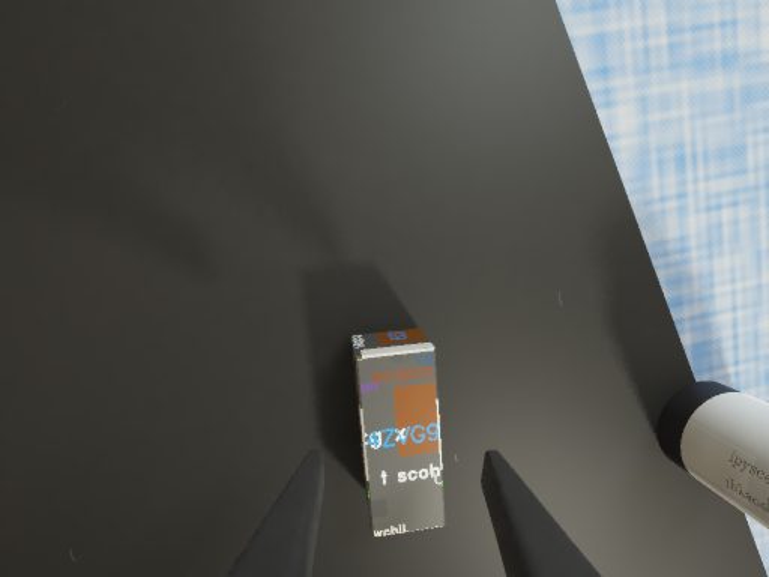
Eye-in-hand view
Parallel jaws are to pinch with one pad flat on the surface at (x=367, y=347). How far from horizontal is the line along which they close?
About 1 deg

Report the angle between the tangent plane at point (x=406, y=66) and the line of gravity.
About 90 deg

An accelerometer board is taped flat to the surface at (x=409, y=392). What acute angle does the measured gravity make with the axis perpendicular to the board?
About 0 deg

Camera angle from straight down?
About 11 deg

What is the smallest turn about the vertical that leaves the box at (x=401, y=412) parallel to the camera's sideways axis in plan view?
About 86 deg

